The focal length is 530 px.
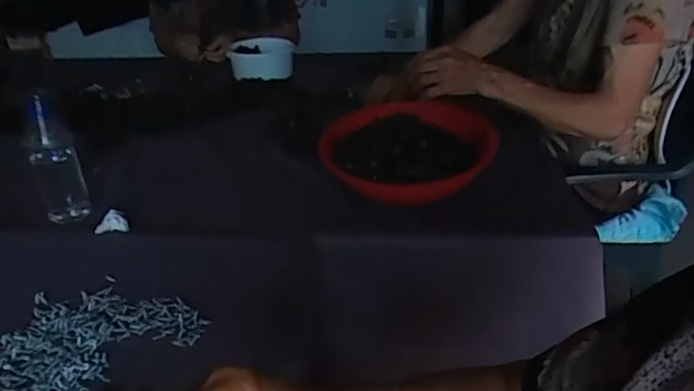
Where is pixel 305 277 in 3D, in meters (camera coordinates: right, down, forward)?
(-0.051, 0.101, 0.654)

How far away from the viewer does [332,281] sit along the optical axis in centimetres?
66.0

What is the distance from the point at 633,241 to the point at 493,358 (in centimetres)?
44.3

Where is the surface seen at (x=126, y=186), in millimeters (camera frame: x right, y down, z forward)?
(-383, -15, 927)

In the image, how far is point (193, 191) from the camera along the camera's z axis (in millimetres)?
928

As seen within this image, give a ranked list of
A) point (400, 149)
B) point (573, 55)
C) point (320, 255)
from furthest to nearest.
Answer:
point (573, 55) > point (400, 149) > point (320, 255)

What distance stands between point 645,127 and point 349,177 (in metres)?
0.51

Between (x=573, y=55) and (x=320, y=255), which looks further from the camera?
(x=573, y=55)

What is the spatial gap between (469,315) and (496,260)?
0.265 ft

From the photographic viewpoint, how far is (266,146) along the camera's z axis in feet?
3.06

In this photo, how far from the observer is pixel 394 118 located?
2.733ft

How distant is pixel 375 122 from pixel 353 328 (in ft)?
1.06

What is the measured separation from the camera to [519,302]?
0.69 metres

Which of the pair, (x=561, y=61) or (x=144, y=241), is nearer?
(x=144, y=241)

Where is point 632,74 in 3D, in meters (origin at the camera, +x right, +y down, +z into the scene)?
(0.404, -0.171, 0.754)

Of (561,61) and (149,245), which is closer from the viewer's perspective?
(149,245)

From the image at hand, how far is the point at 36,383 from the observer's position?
489mm

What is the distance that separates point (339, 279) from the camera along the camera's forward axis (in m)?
0.66

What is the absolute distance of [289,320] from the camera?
2.225 ft

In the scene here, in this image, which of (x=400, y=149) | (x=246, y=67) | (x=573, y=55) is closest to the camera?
(x=400, y=149)

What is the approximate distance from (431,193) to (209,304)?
1.039 ft

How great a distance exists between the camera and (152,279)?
651 millimetres

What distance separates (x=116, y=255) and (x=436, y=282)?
1.324 feet
